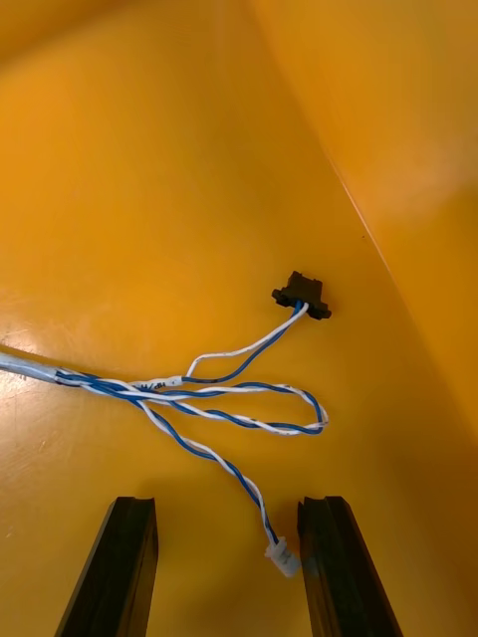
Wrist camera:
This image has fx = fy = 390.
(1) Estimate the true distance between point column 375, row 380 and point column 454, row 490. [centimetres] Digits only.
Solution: 3.7
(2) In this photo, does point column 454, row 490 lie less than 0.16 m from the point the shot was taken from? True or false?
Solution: true
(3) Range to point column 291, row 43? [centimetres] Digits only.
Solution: 9.9
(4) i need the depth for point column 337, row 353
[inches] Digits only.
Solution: 4.2
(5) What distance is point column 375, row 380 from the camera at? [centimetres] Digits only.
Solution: 10.6
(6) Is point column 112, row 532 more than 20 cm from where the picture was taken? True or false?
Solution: false
